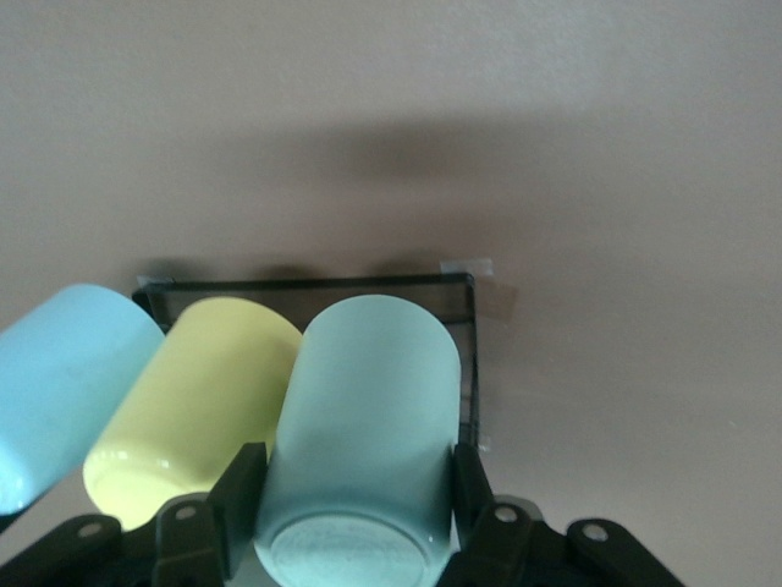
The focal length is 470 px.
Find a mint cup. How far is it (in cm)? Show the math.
Position in the image: (361, 391)
Endpoints: (277, 439), (455, 444)
Span in pixels = √((455 - 277)² + (444 - 439)²) = 178 px
Actual span ≈ 5.6 cm
Depth = focal length × actual span / span in pixels = 470 × 5.6 / 178 = 14.8 cm
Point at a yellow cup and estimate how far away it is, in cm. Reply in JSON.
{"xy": [197, 405], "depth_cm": 17.3}
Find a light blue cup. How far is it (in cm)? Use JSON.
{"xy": [61, 380], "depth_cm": 19.3}
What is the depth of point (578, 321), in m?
0.29
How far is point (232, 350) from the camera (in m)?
0.19
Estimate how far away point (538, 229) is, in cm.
26.7
